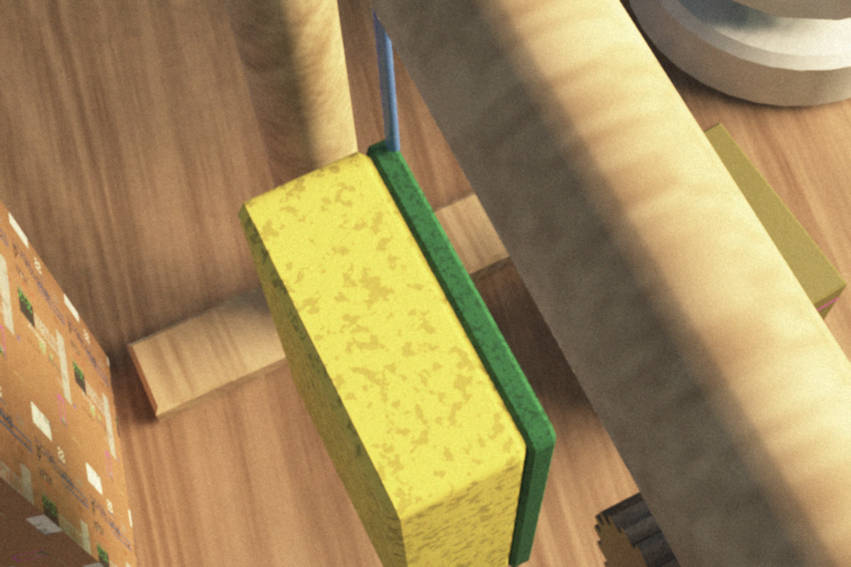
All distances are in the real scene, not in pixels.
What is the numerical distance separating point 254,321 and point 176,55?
5.09 inches

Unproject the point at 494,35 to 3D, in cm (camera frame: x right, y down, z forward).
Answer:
(0.8, -2.9, 16.3)

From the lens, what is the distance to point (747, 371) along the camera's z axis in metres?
0.146

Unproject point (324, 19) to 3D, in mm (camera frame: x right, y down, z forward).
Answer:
(-25, -65, 346)

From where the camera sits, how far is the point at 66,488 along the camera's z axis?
1.343ft

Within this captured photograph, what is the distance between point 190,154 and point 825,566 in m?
0.451

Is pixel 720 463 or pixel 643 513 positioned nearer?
pixel 720 463

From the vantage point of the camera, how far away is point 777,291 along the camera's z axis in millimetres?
151

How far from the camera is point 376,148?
0.952 feet

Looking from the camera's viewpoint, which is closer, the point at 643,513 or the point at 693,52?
the point at 643,513

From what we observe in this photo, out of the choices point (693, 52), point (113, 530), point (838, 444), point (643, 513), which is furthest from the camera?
point (693, 52)

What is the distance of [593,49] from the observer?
0.161m

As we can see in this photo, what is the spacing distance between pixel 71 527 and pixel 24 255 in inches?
3.23

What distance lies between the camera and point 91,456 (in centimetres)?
45.7

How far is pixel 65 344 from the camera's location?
17.84 inches

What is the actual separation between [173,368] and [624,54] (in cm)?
37.4

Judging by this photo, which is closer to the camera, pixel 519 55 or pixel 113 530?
pixel 519 55

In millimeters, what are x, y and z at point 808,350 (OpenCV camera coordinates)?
(40, 7, 148)

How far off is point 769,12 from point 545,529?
207 mm

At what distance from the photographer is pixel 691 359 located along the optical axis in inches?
5.79

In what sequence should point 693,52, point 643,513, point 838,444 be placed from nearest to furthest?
point 838,444
point 643,513
point 693,52

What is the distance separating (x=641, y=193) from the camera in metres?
0.154

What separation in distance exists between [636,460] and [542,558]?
0.352 m
